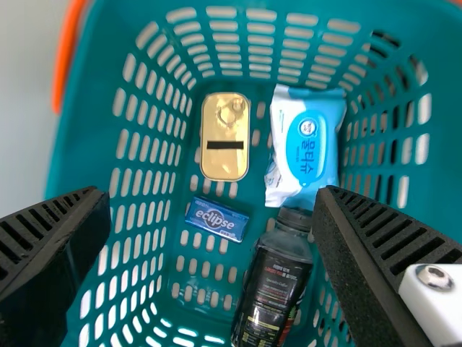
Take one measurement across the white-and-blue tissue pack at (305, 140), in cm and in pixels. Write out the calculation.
Real size: about 13.7 cm
Opposite edges: (300, 207), (309, 90)
Size in pixels = sqrt((309 - 300)^2 + (207 - 90)^2) = 117 px
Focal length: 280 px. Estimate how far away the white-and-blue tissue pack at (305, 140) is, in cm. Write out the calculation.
Depth = focal length * real size / size in pixels = 280 * 13.7 / 117 = 32.8 cm
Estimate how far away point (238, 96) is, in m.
0.321
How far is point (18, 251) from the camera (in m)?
0.075
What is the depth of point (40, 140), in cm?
27.3
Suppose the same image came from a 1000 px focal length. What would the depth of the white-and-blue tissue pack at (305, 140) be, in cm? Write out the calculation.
Depth = focal length * real size / size in pixels = 1000 * 13.7 / 117 = 117.1 cm
